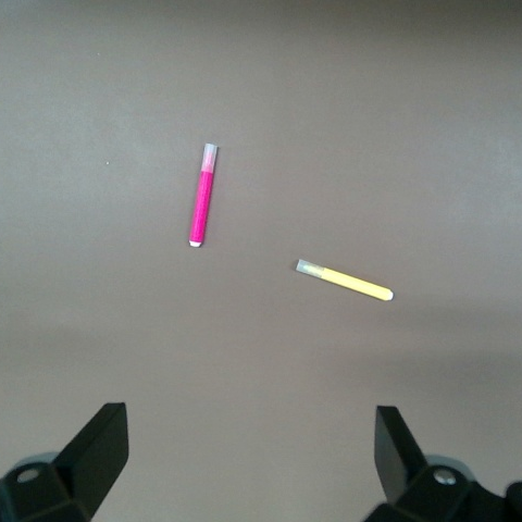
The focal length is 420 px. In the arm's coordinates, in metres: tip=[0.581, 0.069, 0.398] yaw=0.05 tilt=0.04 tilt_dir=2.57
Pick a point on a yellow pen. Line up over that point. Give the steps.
Yellow pen: pixel (305, 266)
Going straight down, the gripper lands at: (283, 279)
Offset right in the image ≈ 0.030 m
Offset up in the image ≈ 0.017 m
Image right, in the arm's axes = (cos(yaw), sin(yaw)) = (cos(0.05), sin(0.05)) = (0.999, 0.050)
Image up, in the arm's axes = (-sin(yaw), cos(yaw)) = (-0.050, 0.999)
Move = offset right × image right + offset up × image up = 0.030 × (0.999, 0.050) + 0.017 × (-0.050, 0.999) = (0.029, 0.018) m
New position = tip + move = (0.581, 0.069) + (0.029, 0.018) = (0.610, 0.087) m
Distance to move = √(0.029² + 0.018²) = 0.034 m
Lined up to begin with (within 0.02 m)? 0.034 ≥ 0.02, so no
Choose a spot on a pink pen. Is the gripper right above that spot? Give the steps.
Pink pen: pixel (200, 212)
Going straight down, the gripper lands at: (283, 279)
Offset right in the image ≈ -0.106 m
Offset up in the image ≈ 0.089 m
Image right, in the arm's axes = (cos(yaw), sin(yaw)) = (cos(0.05), sin(0.05)) = (0.999, 0.050)
Image up, in the arm's axes = (-sin(yaw), cos(yaw)) = (-0.050, 0.999)
Move = offset right × image right + offset up × image up = -0.106 × (0.999, 0.050) + 0.089 × (-0.050, 0.999) = (-0.110, 0.084) m
New position = tip + move = (0.581, 0.069) + (-0.110, 0.084) = (0.471, 0.153) m
Distance to move = √((-0.110)² + 0.084²) = 0.138 m
Lined up (within 0.02 m)? 0.138 ≥ 0.02, so no
